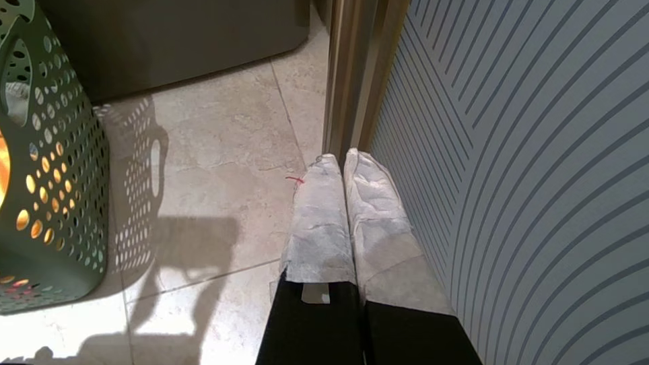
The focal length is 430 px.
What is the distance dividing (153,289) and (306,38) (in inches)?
21.16

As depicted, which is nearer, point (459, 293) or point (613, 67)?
point (613, 67)

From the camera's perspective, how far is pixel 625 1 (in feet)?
0.53

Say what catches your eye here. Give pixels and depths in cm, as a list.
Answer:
- striped panel (580, 176): 20.6 cm

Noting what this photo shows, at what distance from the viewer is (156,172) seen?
0.74 meters

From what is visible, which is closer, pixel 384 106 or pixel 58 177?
pixel 384 106

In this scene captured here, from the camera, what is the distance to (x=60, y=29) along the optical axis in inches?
24.41

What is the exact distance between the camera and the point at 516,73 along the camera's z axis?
0.23m

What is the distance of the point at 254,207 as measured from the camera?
72.1 centimetres

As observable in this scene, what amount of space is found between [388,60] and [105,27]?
0.48 meters

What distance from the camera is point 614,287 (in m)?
0.20

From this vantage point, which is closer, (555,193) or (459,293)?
(555,193)

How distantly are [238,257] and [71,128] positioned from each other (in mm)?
302

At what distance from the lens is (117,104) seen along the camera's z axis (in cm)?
79.5

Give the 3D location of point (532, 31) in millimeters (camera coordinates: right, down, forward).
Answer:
(99, -73, 213)

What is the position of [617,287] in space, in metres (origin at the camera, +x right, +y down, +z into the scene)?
(0.131, 0.047, 0.200)

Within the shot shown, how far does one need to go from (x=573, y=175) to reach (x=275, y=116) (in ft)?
2.08

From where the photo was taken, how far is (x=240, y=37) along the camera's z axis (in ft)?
2.48
